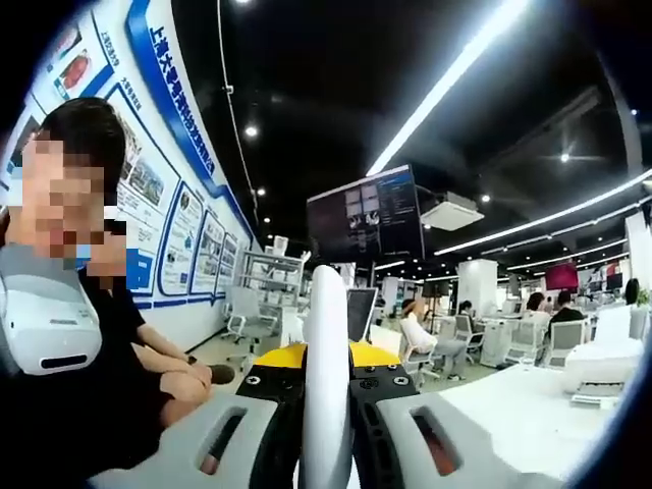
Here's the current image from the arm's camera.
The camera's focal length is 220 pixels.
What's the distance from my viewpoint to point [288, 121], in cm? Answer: 219.2 centimetres
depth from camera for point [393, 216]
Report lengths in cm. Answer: 77.2 centimetres
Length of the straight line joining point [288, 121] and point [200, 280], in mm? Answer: 2293 millimetres
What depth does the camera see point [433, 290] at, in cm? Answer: 431.8 centimetres
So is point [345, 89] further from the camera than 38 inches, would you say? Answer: Yes
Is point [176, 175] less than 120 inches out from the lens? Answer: Yes
